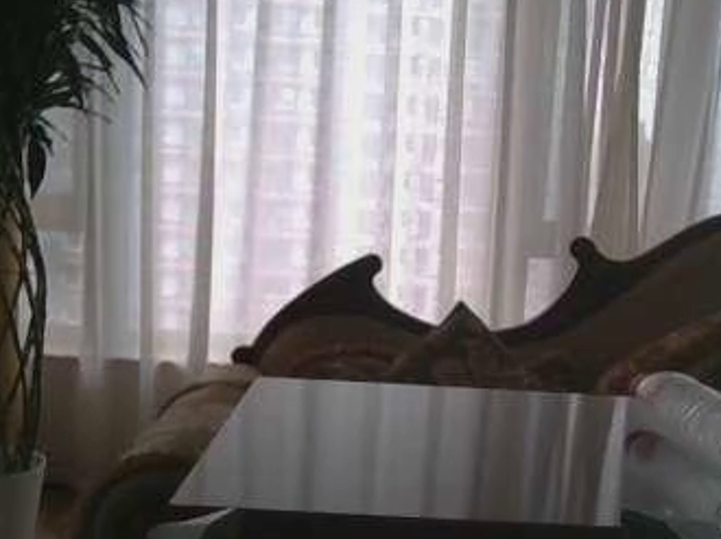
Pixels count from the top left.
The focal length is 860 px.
- how far away is the bottle at (698, 420) from the spot at pixel (678, 1)
Give it in m. Answer in JSON.
- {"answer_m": 2.40}
- Tell me whether the bottle at (698, 420) is closer to the camera than the spot at pixel (256, 116). Answer in JSON.
- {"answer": true}
- What's the depth of the spot at pixel (678, 1) in this frame? Give it in m. Answer in JSON.
- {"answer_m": 2.77}
